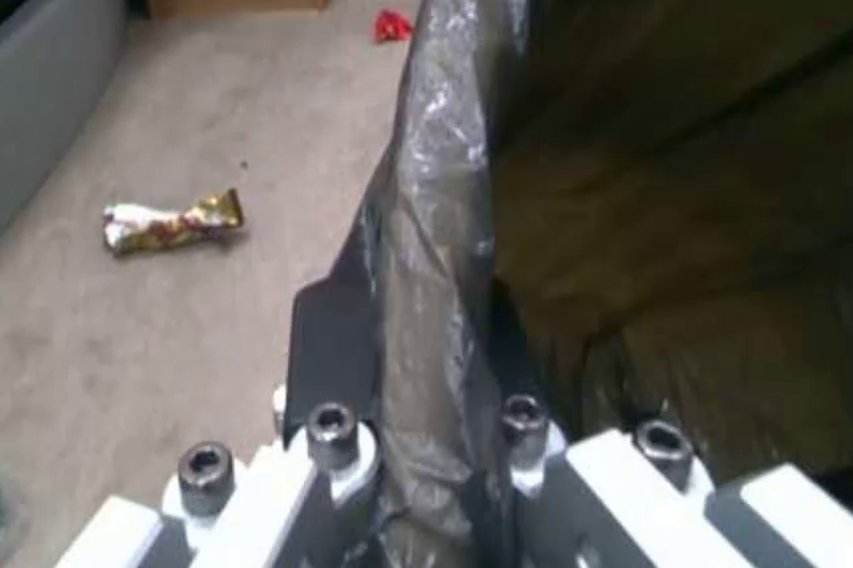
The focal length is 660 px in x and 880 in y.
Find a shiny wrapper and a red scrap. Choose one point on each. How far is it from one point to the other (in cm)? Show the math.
Shiny wrapper: at (134, 227), depth ≈ 88.2 cm
Red scrap: at (390, 24), depth ≈ 133.8 cm
Gap in the image plane ≈ 49.4 cm
Depth gap = 133.8 − 88.2 = 45.6 cm
Straight-line distance = √(gap in the image plane² + depth gap²) = √(49.4² + 45.6²) = 67.2 cm
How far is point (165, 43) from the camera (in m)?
1.400
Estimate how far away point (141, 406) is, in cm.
69.5
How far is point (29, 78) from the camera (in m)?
1.005
